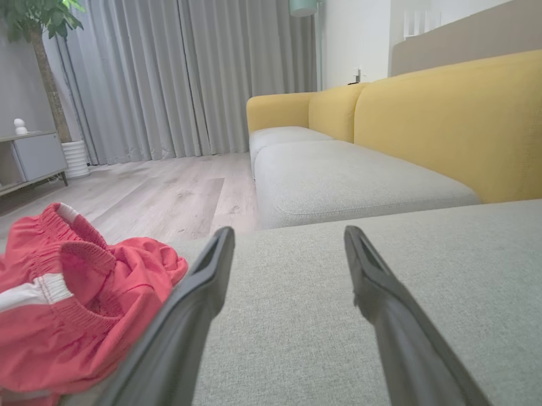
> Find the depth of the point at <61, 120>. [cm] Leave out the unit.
286.5
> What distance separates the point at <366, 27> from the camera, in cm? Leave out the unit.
205.0
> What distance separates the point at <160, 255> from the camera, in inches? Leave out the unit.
14.4
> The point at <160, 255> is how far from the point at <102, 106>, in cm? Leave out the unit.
386.9
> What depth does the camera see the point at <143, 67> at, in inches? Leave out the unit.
134.3
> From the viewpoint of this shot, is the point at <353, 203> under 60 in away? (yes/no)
yes
